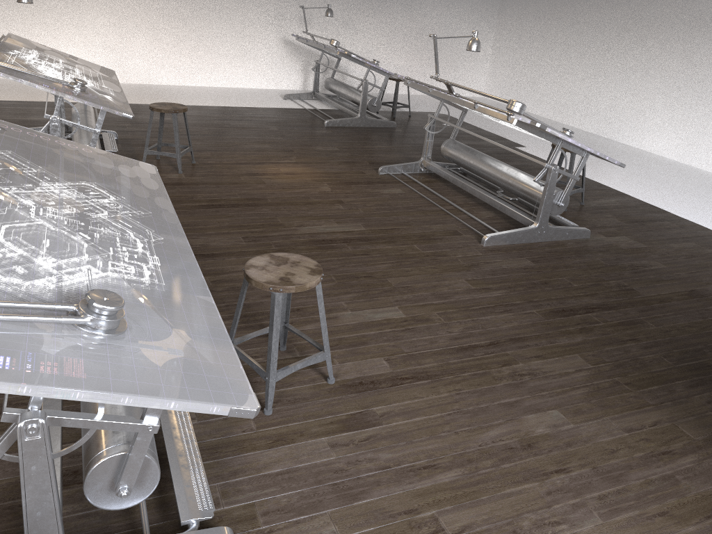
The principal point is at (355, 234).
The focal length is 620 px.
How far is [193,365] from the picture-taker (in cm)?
152

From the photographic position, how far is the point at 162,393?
1363mm

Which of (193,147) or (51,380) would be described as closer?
(51,380)

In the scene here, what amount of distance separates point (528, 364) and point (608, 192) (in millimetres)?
3638

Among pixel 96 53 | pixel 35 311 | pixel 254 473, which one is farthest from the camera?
pixel 96 53

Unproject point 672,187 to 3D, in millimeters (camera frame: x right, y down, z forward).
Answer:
(3333, -500, 6494)

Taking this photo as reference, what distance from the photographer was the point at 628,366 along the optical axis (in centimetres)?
302

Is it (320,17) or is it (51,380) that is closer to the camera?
(51,380)

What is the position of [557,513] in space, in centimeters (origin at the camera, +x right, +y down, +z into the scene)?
(68, 94, 208)

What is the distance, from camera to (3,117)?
6287 millimetres

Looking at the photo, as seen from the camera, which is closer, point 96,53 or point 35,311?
point 35,311

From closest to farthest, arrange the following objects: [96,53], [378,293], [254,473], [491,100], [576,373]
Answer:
1. [254,473]
2. [576,373]
3. [378,293]
4. [96,53]
5. [491,100]

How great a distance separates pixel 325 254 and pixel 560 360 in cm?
157

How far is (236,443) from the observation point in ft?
7.35

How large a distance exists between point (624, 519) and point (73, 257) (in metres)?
1.98

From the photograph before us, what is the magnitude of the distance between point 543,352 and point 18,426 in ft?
7.82

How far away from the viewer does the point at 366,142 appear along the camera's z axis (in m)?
6.98

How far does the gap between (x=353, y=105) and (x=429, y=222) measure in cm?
448

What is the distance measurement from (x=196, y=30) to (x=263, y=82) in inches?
49.5

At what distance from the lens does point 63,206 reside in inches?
84.9

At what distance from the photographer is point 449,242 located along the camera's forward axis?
14.2 ft

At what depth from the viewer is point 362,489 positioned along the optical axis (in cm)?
209

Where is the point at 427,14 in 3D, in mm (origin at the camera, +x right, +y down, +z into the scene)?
(1200, -3701, 10364)
